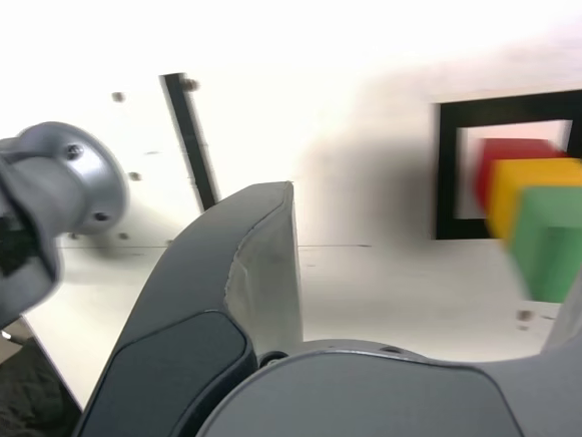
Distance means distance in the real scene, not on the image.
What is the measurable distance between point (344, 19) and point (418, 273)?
20.2 cm

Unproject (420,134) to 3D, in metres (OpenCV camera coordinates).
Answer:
(0.089, -0.058, 0.270)

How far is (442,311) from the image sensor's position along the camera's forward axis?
0.341 meters

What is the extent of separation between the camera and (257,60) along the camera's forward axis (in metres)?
0.267

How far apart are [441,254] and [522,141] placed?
10.3 centimetres

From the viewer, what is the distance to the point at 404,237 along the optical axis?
0.312 metres

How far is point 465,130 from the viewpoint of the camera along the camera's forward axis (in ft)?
0.863

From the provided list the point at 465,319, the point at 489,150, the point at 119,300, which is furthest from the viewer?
the point at 119,300

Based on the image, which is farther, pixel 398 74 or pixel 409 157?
pixel 409 157

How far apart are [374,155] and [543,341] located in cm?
22.5

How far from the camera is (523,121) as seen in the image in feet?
0.830

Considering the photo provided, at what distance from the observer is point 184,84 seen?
0.286 meters

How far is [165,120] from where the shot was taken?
30.3 cm

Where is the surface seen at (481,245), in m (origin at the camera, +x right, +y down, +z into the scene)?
(0.147, 0.021, 0.302)

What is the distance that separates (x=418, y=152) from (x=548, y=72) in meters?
0.088

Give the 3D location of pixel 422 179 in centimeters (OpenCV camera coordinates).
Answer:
(9.6, -2.8, 28.6)

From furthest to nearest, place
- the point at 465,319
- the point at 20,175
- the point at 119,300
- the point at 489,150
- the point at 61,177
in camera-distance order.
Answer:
the point at 119,300, the point at 465,319, the point at 61,177, the point at 20,175, the point at 489,150

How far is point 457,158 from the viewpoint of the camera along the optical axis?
273 millimetres

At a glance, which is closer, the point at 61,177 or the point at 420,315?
the point at 61,177

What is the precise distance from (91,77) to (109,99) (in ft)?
0.065

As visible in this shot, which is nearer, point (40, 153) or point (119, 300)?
point (40, 153)

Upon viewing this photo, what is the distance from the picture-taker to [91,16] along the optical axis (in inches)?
10.79

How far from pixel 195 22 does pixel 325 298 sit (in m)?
0.246
